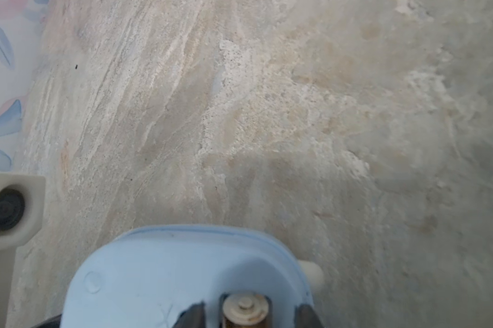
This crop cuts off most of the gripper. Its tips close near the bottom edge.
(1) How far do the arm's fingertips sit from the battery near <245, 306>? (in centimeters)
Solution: 1.4 cm
